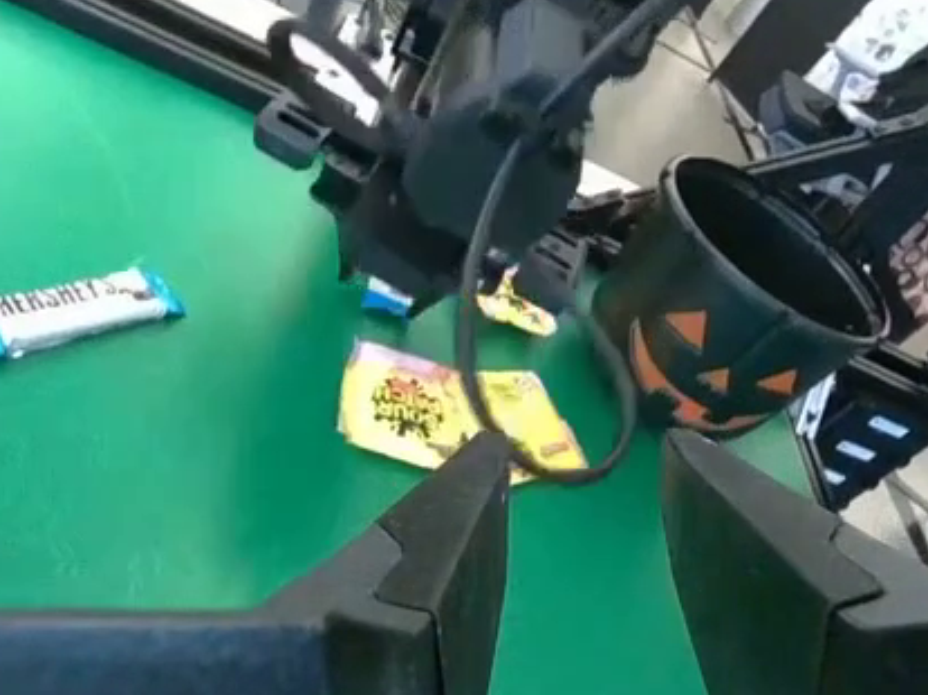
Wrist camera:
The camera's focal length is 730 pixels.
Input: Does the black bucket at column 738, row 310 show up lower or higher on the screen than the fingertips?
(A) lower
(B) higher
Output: B
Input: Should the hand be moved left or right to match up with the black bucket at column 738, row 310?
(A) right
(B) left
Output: A
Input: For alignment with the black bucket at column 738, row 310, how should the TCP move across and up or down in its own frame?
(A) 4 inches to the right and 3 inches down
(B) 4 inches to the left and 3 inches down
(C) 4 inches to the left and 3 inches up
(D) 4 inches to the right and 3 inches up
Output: A
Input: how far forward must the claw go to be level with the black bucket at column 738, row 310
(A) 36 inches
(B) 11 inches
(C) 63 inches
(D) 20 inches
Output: B
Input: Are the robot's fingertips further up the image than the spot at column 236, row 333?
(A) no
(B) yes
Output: A
